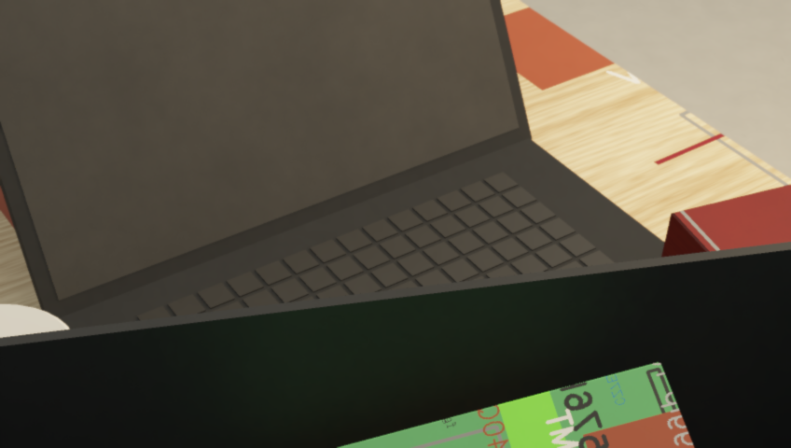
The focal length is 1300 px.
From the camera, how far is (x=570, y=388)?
1.365 feet

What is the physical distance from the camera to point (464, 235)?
0.80 m

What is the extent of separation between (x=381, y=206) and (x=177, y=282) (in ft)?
0.47

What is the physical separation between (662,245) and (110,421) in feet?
1.46

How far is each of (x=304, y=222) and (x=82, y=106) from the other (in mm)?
156

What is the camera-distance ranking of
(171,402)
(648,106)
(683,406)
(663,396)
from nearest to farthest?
1. (663,396)
2. (171,402)
3. (683,406)
4. (648,106)

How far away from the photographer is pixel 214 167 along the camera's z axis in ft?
2.52

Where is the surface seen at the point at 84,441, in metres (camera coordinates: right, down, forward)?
(-0.108, 0.075, 0.448)

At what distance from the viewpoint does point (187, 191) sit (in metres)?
0.76

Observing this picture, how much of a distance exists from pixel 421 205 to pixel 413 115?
0.06 m

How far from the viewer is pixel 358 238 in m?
0.79

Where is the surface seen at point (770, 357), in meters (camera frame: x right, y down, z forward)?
(0.146, 0.052, 0.504)

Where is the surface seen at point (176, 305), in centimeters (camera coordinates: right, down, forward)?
(-12.5, 4.6, 73.8)

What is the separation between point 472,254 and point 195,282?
16.7cm

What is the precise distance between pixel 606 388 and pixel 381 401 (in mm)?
92

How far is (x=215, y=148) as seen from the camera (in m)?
0.77

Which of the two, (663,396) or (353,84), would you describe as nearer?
(663,396)

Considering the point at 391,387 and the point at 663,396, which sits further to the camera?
the point at 391,387

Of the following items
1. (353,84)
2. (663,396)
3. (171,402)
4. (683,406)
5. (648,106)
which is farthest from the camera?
(648,106)

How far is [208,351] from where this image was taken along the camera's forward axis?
435 millimetres

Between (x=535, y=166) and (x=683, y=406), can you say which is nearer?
(x=683, y=406)

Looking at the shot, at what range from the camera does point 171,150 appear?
2.472 ft

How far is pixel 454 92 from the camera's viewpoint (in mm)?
851
